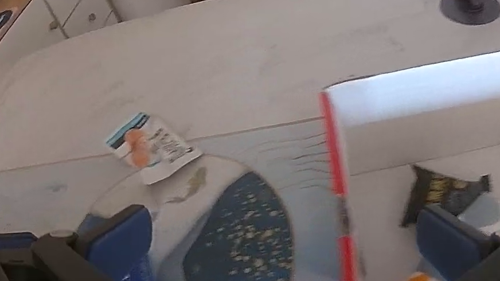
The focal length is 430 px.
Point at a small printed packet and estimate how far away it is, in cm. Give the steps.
Pixel: (144, 141)
Edge pixels: (134, 167), (170, 129)
Size in the image = sqrt((170 - 134)**2 + (167 - 129)**2) = 52 px
Real size ~ 5.9 cm
Distance = focal length * real size / size in the image = 430 * 5.9 / 52 = 48.8 cm
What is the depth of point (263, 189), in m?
0.396
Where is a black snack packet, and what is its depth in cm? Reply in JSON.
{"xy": [453, 193], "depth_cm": 30.5}
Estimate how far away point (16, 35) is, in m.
0.878
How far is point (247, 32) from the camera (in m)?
0.582
